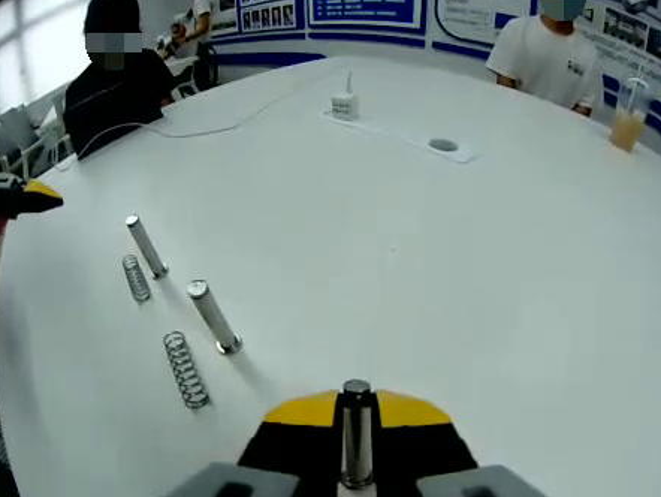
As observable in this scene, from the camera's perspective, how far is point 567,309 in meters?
0.188

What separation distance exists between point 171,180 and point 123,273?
0.165 m

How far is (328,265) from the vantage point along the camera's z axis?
241 millimetres

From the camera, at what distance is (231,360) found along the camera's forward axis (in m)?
0.185

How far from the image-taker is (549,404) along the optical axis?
0.458ft

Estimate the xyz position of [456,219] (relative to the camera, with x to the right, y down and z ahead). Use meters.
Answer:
(0.117, -0.027, 0.275)

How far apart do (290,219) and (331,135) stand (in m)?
0.198

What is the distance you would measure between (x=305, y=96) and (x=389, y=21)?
1900mm

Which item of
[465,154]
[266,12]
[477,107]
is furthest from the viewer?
[266,12]

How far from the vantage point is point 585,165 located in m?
0.368

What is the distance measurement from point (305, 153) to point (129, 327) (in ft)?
0.944

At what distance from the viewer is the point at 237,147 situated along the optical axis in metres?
0.421

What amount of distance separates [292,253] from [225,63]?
4.337 m

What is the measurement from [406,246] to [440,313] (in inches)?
2.75

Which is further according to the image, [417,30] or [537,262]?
[417,30]

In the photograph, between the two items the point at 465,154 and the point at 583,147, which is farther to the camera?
the point at 583,147

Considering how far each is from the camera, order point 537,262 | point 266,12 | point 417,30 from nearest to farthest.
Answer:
point 537,262
point 417,30
point 266,12

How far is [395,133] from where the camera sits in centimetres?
42.5

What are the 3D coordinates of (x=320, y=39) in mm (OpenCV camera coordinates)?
(-125, -1850, 2369)

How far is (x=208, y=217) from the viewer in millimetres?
299

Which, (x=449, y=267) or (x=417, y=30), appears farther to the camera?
(x=417, y=30)

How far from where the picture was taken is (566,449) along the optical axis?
0.115 meters

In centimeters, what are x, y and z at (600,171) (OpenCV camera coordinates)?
(42.6, -12.3, 35.4)
